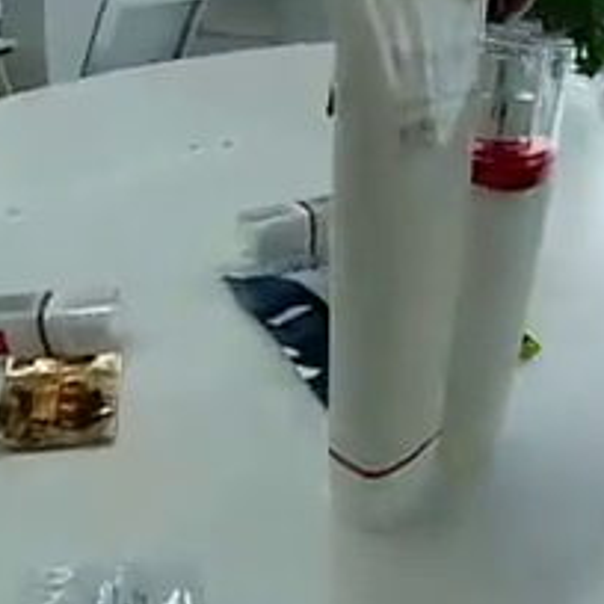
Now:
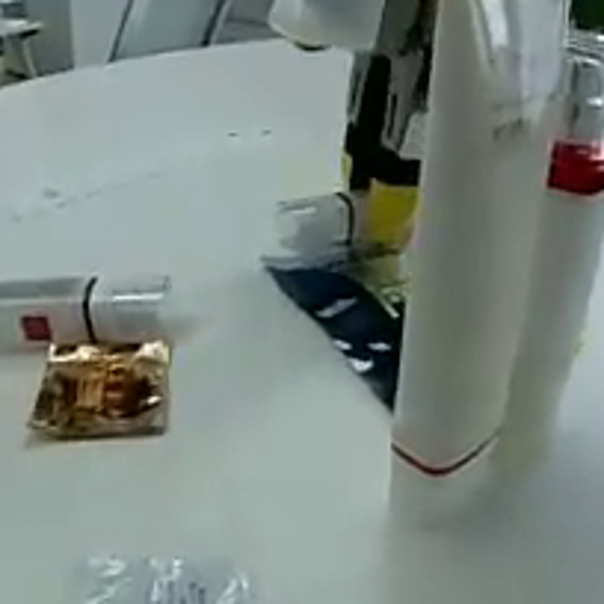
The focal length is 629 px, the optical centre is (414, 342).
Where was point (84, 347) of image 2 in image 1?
[41, 361]
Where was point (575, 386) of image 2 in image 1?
[528, 387]
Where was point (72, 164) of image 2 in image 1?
[37, 180]
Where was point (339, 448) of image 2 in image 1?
[285, 454]
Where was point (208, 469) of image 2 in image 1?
[156, 477]
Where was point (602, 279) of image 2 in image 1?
[560, 280]
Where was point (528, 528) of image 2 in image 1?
[474, 531]
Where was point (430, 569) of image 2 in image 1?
[373, 574]
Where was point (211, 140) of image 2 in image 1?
[174, 153]
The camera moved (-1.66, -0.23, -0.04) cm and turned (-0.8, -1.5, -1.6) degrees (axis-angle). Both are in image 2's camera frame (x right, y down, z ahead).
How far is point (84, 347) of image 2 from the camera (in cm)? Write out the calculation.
Match in image 1: (41, 361)
Lens distortion: too large to triangulate
Depth by eye ≈ 28.1 cm
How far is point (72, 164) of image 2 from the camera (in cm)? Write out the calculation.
Match in image 1: (37, 180)
Lens distortion: too large to triangulate
Depth by eye ≈ 49.9 cm
